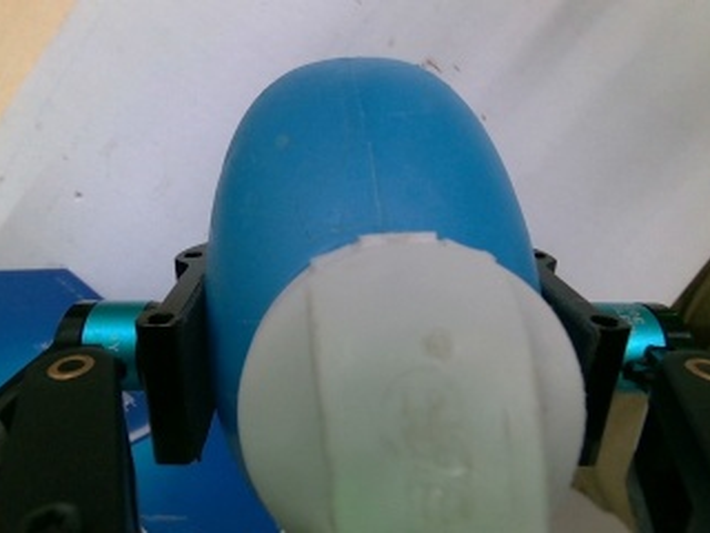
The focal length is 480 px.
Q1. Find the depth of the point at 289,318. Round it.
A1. The point at 289,318 sits about 0.06 m away.

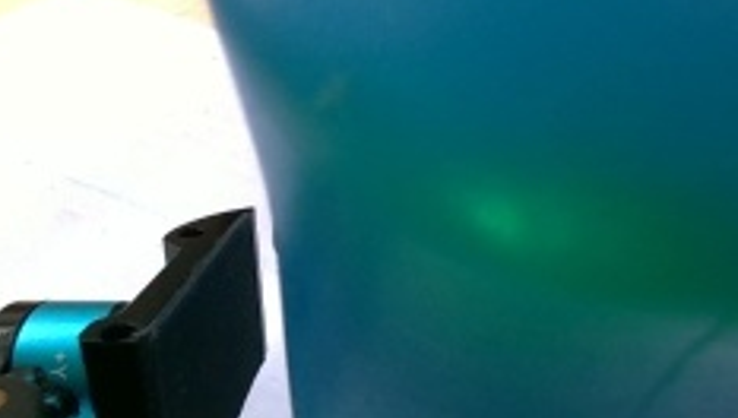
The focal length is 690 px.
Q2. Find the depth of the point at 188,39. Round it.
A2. The point at 188,39 sits about 0.36 m away.

